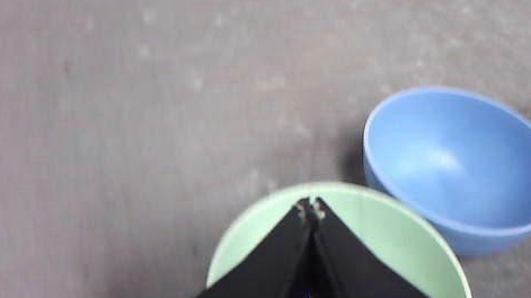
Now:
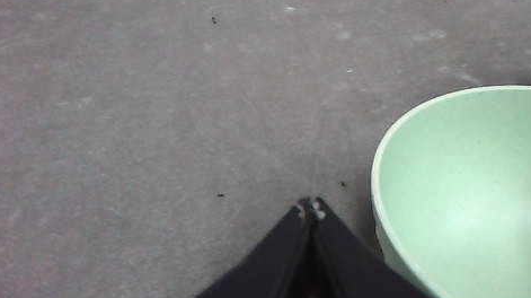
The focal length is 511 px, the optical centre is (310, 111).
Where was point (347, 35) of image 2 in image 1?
[200, 84]
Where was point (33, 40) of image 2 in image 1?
out of view
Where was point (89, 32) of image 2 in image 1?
out of view
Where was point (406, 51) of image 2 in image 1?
[251, 102]
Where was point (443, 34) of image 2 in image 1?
[283, 81]
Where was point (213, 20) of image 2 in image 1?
[67, 71]
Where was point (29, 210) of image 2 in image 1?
out of view
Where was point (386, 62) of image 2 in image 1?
[234, 116]
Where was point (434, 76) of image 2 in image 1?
[274, 130]
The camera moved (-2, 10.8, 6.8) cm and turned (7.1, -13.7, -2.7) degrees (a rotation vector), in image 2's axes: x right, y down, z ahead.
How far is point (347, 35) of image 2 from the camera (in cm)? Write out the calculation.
Same point in image 1: (200, 84)
Lens distortion: small
Without the rotation = (200, 84) rotated by (-7.1, 13.7, 2.7) degrees = (324, 145)
Disparity in y = 145 - 35 = 110 px
Pixels from centre = 145 - 111 = 34 px
Depth = (focal length × move down - pixels from centre × move ahead) / disparity = (511 × 10.8 - 34 × 6.8) / 110 = (5518.8 - 231.2) / 110 = 5287.6 / 110 = 48.1 cm
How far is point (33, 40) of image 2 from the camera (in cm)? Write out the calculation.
Same point in image 1: out of view, so can't triangulate
Depth ≈ 48.1 cm
